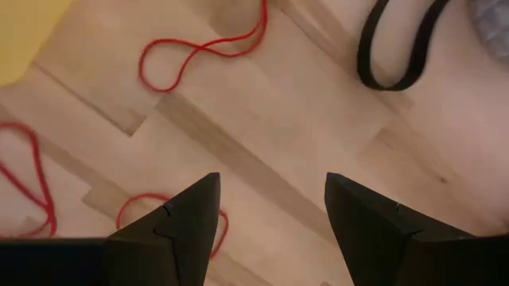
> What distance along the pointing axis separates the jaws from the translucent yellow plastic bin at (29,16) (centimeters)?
About 6.9 cm
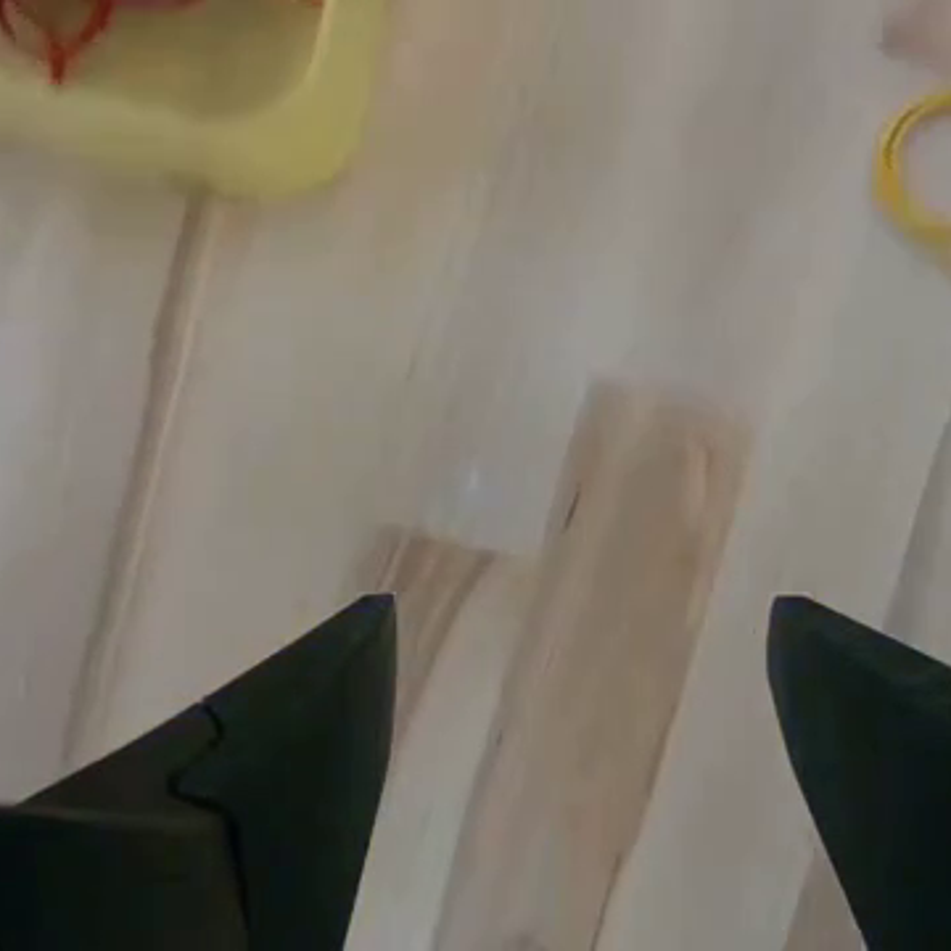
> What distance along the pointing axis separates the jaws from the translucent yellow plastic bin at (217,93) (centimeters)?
About 12.4 cm
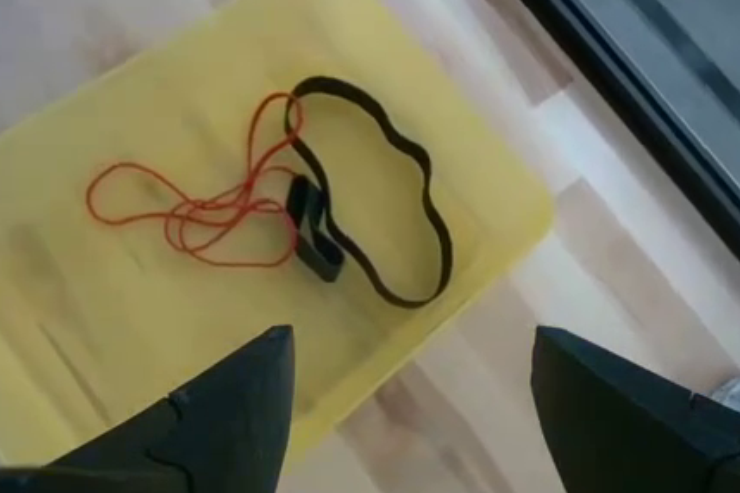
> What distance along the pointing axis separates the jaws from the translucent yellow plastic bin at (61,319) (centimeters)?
About 15.8 cm
